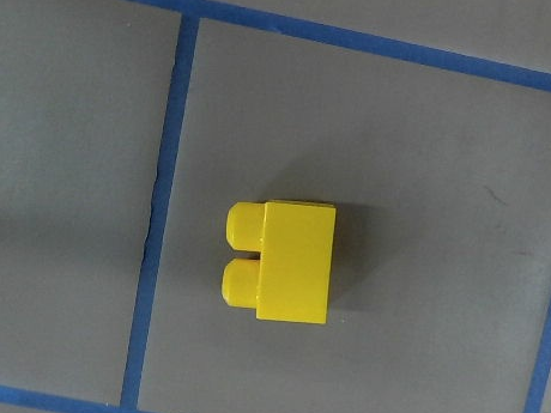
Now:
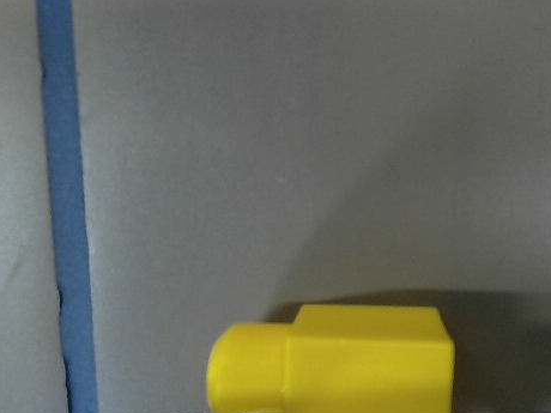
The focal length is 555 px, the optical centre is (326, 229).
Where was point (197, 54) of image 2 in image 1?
[256, 71]
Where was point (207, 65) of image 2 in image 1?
[261, 77]
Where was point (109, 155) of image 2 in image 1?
[201, 113]
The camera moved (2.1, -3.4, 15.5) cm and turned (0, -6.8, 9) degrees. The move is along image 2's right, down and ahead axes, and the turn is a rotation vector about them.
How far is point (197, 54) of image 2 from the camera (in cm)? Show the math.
Same point in image 1: (256, 71)
Lens distortion: small
Corrected for the turn = (256, 71) rotated by (0, 6.8, -9) degrees = (298, 80)
Shift in x = 298 - 197 = 101 px
Pixels from centre = 298 - 326 = -28 px
Depth = (focal length * move right - pixels from centre * move ahead) / shift = (555 * 2.1 - (-28) * 15.5) / 101 = (1165.5 - (-434)) / 101 = 1599.5 / 101 = 15.8 cm
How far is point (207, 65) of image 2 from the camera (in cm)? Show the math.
Same point in image 1: (261, 77)
Lens distortion: small
Corrected for the turn = (261, 77) rotated by (0, 6.8, -9) degrees = (304, 85)
Shift in x = 304 - 207 = 97 px
Pixels from centre = 304 - 326 = -22 px
Depth = (focal length * move right - pixels from centre * move ahead) / shift = (555 * 2.1 - (-22) * 15.5) / 97 = (1165.5 - (-341)) / 97 = 1506.5 / 97 = 15.5 cm
